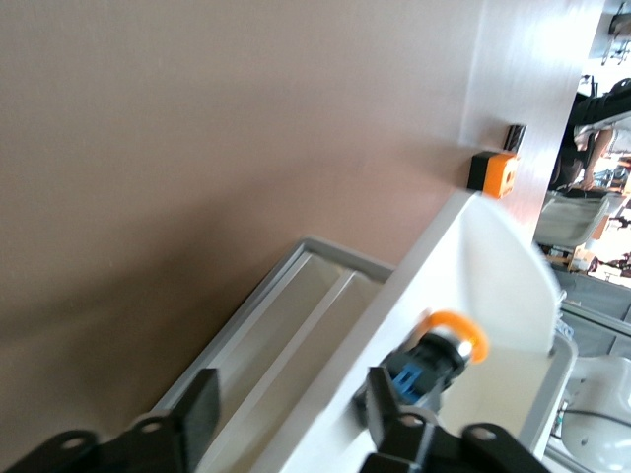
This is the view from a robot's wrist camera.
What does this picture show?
It shows a robot gripper at a white bin on a brownish table, with a dark, orange-ringed object inside the bin.
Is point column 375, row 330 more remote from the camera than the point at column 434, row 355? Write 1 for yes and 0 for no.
0
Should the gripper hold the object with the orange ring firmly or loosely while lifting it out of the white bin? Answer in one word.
Firmly
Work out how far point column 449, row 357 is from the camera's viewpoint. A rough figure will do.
About 26 cm.
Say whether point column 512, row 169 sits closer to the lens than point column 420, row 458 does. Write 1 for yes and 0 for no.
0
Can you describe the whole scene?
A dark gripper reaches over a white bin that holds a dark object with an orange ring and a blue part. Beside the bin are a pale tray with a divider and a small orange and black block on a brownish tabletop. A blurry, cluttered room with what looks like a person is in the background.
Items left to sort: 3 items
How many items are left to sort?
There are 3 items left to sort.
